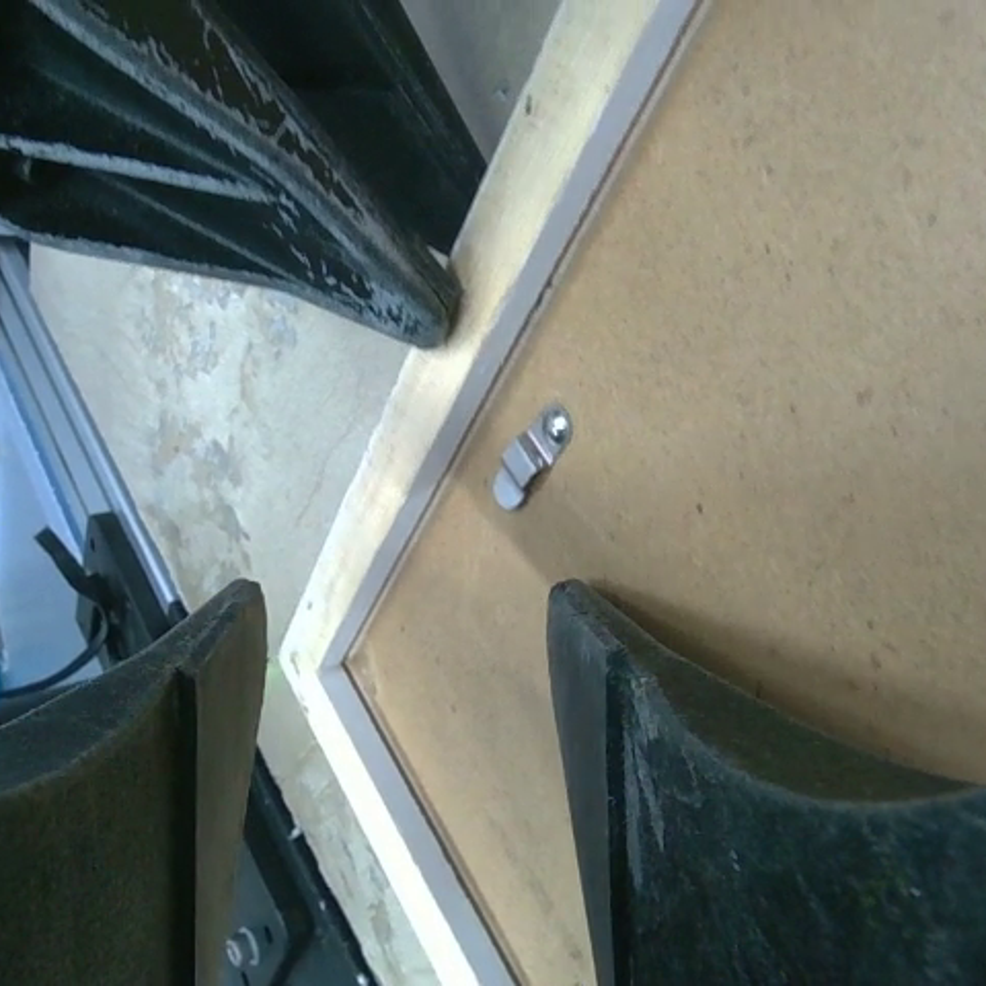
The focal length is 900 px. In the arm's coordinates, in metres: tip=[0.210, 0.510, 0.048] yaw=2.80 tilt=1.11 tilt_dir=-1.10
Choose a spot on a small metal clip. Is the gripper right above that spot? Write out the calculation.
Small metal clip: at (531, 452)
Where the gripper would land: (519, 574)
Error right in the image ~ 0.003 m
Error up in the image ~ 0.023 m
Image right, in the arm's axes = (cos(yaw), sin(yaw)) = (cos(2.80), sin(2.80)) = (-0.942, 0.335)
Image up, in the arm's axes = (-sin(yaw), cos(yaw)) = (-0.335, -0.942)
Move = error right * image right + error up * image up = 0.003 * (-0.942, 0.335) + 0.023 * (-0.335, -0.942) = (-0.011, -0.021) m
Goal = tip + move = (0.210, 0.510) + (-0.011, -0.021) = (0.199, 0.489) m
Distance to move = sqrt((-0.011)**2 + (-0.021)**2) = 0.024 m
Lined up (within 0.02 m)? 0.024 >= 0.02, so no
